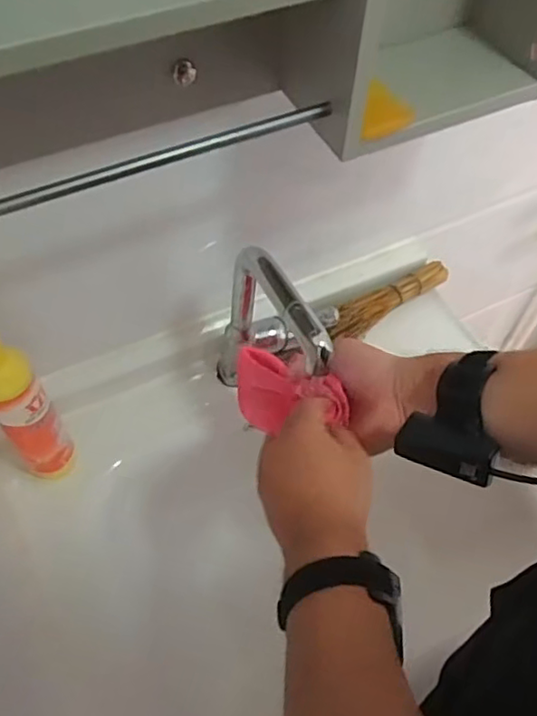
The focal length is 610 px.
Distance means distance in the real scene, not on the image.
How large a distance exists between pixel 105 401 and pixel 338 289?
0.329 meters

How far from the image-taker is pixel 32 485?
69.6 cm

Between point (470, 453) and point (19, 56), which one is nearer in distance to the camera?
point (19, 56)

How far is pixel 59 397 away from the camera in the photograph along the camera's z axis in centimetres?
70.6

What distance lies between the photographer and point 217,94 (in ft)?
1.701

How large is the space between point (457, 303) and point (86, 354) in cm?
77.0

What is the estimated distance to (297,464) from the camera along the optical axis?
0.446 metres

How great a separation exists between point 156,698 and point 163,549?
0.167 metres

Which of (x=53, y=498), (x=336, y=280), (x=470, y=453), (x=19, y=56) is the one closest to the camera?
(x=19, y=56)

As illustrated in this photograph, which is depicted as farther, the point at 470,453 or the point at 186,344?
the point at 186,344

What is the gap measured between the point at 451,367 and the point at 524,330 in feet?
3.515

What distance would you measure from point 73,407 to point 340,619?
0.453 meters

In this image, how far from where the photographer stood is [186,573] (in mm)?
712

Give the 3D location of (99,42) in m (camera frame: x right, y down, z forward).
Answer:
(-0.095, -0.177, 0.358)

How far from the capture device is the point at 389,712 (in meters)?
0.333

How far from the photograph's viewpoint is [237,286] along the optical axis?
62.4 cm

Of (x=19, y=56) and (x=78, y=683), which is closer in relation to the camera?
(x=19, y=56)

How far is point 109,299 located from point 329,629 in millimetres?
453

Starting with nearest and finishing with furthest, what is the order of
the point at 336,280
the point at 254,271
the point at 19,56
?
the point at 19,56 < the point at 254,271 < the point at 336,280

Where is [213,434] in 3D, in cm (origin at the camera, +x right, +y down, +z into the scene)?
(-7.1, 9.8, 77.7)

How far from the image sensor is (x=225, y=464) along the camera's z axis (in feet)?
2.543

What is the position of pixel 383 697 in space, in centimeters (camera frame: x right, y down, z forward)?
(6.6, 19.6, 34.0)

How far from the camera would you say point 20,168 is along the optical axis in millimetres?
488
